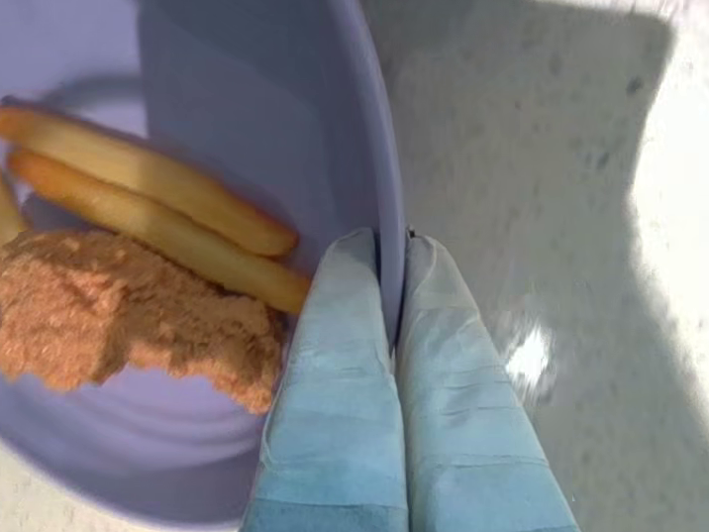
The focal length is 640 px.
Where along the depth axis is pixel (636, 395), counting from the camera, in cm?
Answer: 19.0 centimetres
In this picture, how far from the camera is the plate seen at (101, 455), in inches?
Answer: 8.1 inches
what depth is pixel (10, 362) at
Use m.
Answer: 0.155 metres
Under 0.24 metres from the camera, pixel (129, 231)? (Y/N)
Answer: Y
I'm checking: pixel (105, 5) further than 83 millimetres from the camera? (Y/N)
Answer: Y
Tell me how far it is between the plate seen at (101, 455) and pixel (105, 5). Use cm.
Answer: 13.9 centimetres
